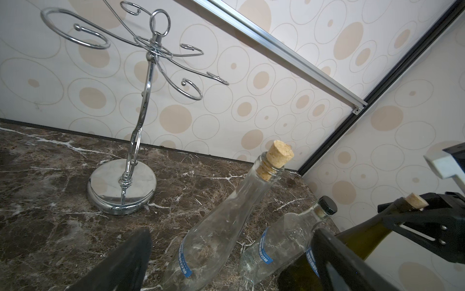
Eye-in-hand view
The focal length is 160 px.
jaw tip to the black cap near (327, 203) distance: 233 mm
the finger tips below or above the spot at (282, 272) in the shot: Above
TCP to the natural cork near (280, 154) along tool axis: 65 mm
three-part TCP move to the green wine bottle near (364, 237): Right: 231 mm; down: 172 mm; forward: 120 mm
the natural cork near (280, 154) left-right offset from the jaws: Right: 45 mm
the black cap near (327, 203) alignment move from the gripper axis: Right: 157 mm; down: 111 mm
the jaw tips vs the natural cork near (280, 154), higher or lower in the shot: Lower
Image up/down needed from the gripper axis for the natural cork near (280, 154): Up
